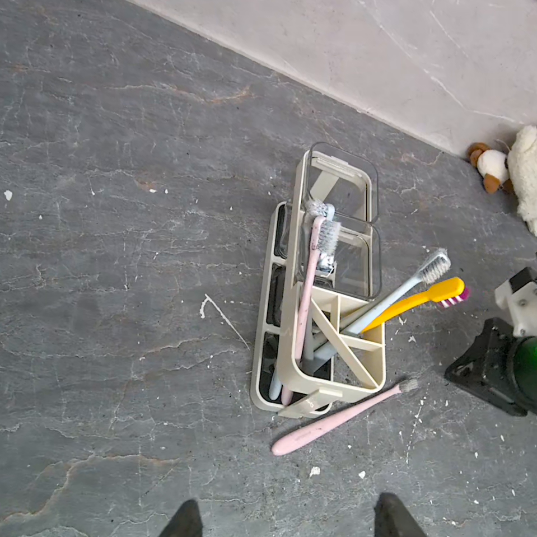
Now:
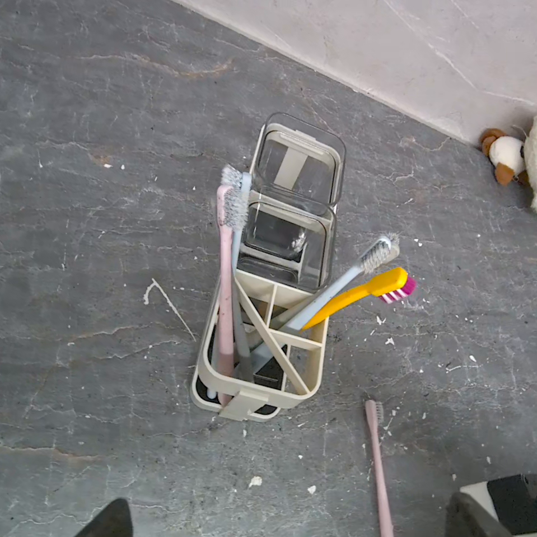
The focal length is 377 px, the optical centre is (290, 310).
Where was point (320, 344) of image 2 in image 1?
[380, 344]
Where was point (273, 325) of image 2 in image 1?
[339, 331]
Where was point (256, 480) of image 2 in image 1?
[315, 469]
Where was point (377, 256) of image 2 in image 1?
[438, 269]
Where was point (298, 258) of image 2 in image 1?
[332, 269]
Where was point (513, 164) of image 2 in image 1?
[499, 174]
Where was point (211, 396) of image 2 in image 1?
[273, 397]
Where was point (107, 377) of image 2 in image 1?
[177, 387]
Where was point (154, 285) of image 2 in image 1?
[207, 300]
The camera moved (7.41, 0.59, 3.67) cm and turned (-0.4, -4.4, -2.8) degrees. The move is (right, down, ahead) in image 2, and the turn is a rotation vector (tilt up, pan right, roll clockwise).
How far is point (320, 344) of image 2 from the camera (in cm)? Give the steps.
Same point in image 1: (380, 344)
Lens distortion: small
With the camera's turn undone = (380, 344) rotated by (0.4, 4.4, 2.8) degrees = (409, 347)
Parallax in x = 409 - 320 = 89 px
Pixels from centre = 409 - 290 = 119 px
Depth = (focal length * move right - pixels from centre * move ahead) / parallax = (377 * 7.41 - 119 * 3.67) / 89 = (2793.57 - 436.73) / 89 = 2356.84 / 89 = 26.5 cm
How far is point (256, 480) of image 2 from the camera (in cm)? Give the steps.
Same point in image 1: (315, 469)
Lens distortion: small, but non-square pixels can throw off triangulation
Estimated depth ≈ 32.4 cm
